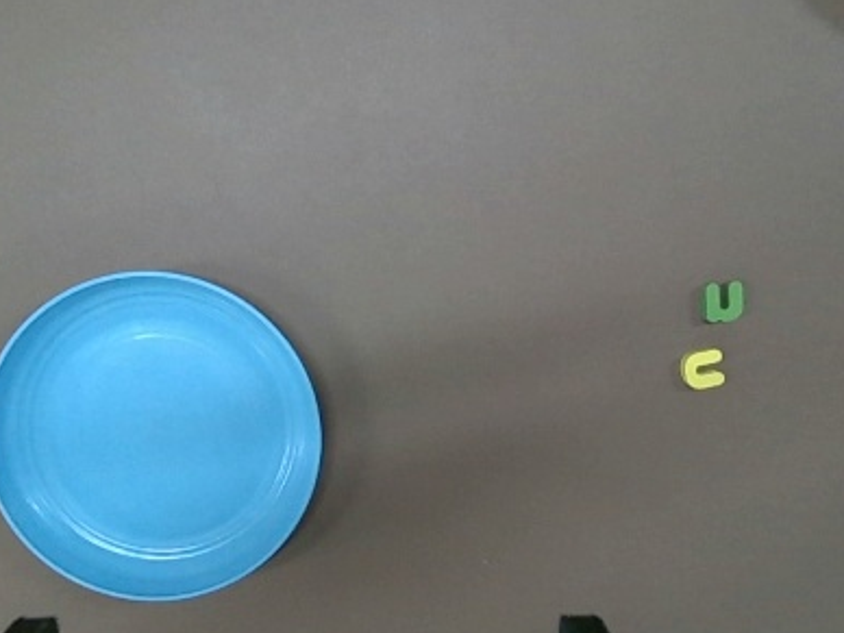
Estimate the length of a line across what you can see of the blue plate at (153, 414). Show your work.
Physical size ≈ 19.8 cm
Opposite edges: (151, 272), (151, 599)
Size in the image = 599 − 272 = 327 px
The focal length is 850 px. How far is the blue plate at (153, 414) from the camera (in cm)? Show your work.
Distance = focal length × physical size / size in the image = 850 × 19.8 / 327 = 51.5 cm
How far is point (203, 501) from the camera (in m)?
0.52
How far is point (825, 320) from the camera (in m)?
0.52
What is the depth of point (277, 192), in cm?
50.2
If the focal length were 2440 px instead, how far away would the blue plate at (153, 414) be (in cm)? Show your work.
Distance = focal length × physical size / size in the image = 2440 × 19.8 / 327 = 147.7 cm
